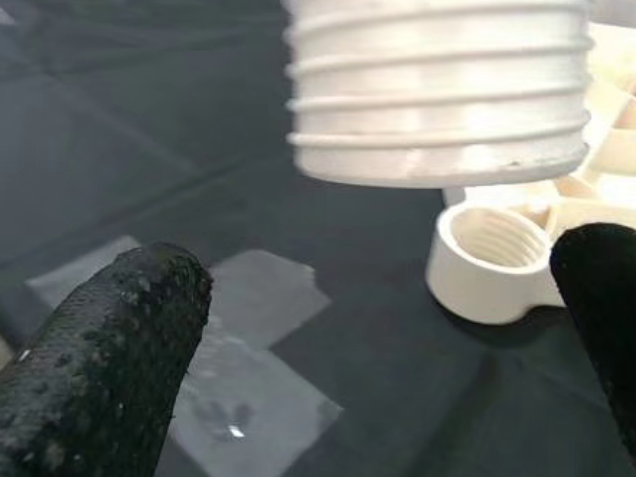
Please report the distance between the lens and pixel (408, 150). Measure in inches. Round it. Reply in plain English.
Pixel (408, 150) has a depth from the camera of 4in.
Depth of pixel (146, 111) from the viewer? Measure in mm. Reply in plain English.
Along the camera's viewing axis, pixel (146, 111) is 408mm out.
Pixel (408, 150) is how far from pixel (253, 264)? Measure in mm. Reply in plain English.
The direct distance between pixel (253, 264) and pixel (408, 150) works out to 216mm.
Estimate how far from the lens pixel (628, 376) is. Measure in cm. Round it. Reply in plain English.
In this image, the depth of pixel (628, 376) is roughly 8cm.
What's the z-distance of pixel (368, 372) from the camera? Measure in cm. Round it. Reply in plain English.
The estimated depth of pixel (368, 372) from the camera is 25cm.
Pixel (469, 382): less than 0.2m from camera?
no
